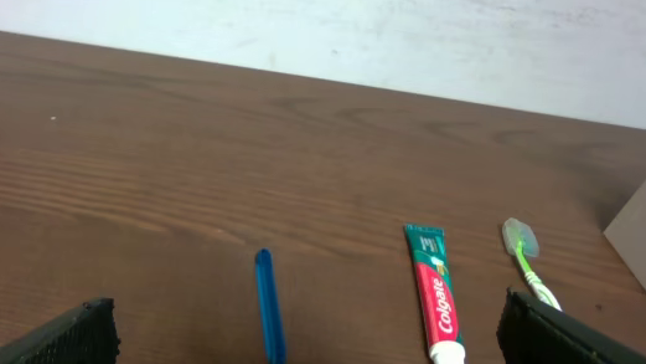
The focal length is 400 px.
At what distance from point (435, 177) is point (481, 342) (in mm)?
194

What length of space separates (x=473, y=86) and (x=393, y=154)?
0.735ft

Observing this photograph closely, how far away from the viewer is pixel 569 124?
615 mm

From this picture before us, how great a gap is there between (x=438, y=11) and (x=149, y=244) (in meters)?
0.458

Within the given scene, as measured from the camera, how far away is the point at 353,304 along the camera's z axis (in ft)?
0.960

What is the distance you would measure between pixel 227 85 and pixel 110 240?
0.966ft

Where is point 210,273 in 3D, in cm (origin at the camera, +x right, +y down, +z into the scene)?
(-8.3, 6.7, 29.1)

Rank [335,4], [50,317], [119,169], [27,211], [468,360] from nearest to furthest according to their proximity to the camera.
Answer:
[50,317] → [468,360] → [27,211] → [119,169] → [335,4]

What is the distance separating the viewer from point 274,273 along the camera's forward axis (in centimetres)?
30.1

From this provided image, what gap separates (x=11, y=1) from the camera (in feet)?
1.729

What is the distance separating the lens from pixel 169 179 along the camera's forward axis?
36.4 centimetres

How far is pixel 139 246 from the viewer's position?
29.9 centimetres

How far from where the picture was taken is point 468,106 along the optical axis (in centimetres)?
60.9

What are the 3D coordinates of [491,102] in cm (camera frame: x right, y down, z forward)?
(25.3, -12.0, 61.7)

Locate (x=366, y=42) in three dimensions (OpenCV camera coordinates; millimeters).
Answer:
(60, -194, 562)

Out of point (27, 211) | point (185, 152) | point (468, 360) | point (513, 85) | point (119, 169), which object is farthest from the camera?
point (513, 85)

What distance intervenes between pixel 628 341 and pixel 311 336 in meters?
0.239

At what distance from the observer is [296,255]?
320 mm

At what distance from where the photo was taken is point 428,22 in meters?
0.544

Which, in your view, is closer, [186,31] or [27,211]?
[27,211]

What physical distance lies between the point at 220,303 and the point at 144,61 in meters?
0.416

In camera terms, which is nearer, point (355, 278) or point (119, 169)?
point (355, 278)

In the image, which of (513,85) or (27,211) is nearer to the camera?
(27,211)
